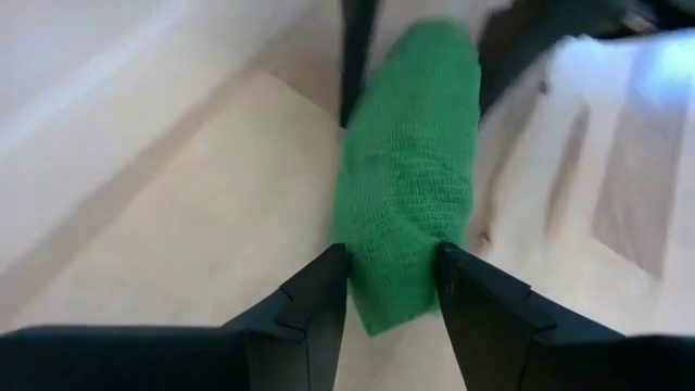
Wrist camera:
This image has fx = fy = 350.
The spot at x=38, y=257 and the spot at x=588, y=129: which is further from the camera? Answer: spot at x=588, y=129
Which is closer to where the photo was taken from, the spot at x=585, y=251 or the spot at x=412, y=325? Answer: spot at x=412, y=325
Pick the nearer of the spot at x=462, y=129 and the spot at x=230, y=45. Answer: spot at x=462, y=129
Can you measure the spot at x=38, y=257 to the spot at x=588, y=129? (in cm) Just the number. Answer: 25.6
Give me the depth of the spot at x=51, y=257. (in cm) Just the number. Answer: 10.6
